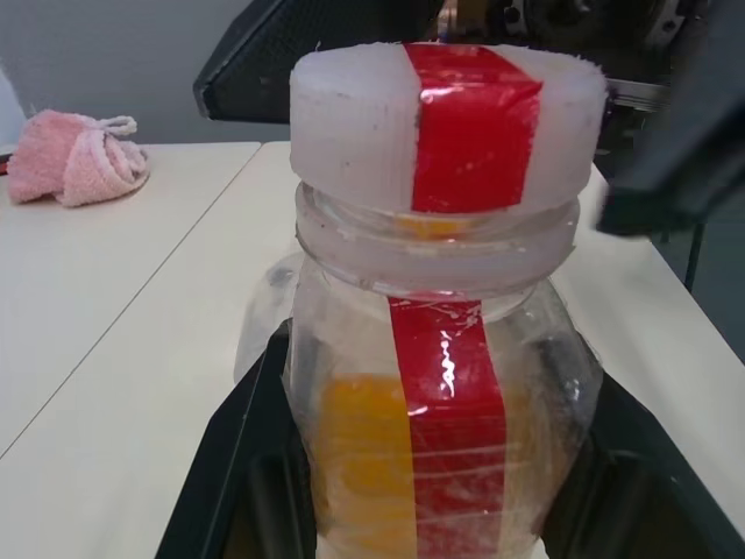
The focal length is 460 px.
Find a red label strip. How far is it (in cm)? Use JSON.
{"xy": [448, 379], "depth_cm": 5.7}
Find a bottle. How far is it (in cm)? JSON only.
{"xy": [461, 453], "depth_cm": 5.7}
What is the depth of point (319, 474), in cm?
6.3
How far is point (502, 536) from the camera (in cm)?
6.4
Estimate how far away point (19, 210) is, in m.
0.497
